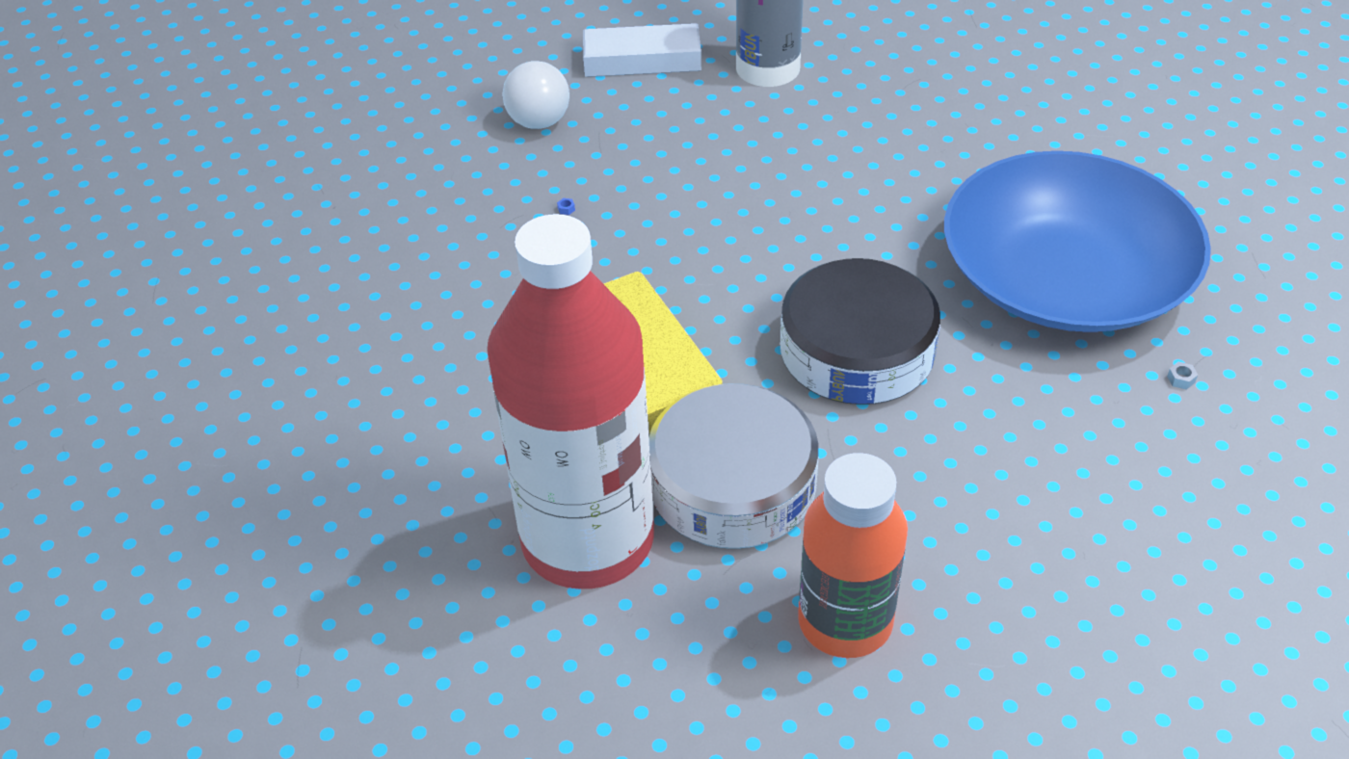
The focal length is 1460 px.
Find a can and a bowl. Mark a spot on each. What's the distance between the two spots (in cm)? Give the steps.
Can: at (859, 330), depth ≈ 77.2 cm
Bowl: at (1076, 240), depth ≈ 86.0 cm
Difference across the image ≈ 15.0 cm
Depth difference = 86.0 - 77.2 = 8.8 cm
Distance = √(difference across the image² + depth difference²) = √(15.0² + 8.8²) = 17.4 cm
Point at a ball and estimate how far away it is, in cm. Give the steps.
Pixel: (536, 94)
Edges: (512, 71), (559, 118)
Span in pixels = √((559 - 512)² + (118 - 71)²) = 66 px
Actual span ≈ 4.1 cm
Depth = focal length · actual span / span in pixels = 1460 · 4.1 / 66 = 90.7 cm
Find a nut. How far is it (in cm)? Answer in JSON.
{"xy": [1183, 371], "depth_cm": 79.0}
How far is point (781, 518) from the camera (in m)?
0.71
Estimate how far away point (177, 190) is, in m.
0.92
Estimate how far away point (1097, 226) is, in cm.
86.6
